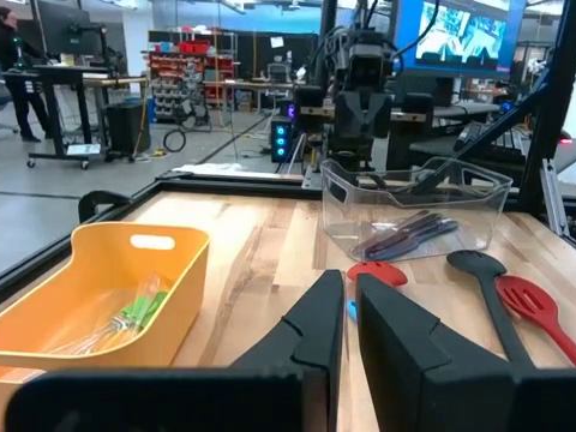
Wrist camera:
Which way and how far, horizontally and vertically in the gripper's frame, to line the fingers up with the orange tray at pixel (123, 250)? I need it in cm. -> 21.9 centimetres to the left, then 12.0 centimetres down
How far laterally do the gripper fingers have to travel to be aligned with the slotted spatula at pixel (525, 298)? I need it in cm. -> 22.8 centimetres to the right
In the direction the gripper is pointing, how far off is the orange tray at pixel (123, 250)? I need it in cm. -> Approx. 28.6 centimetres
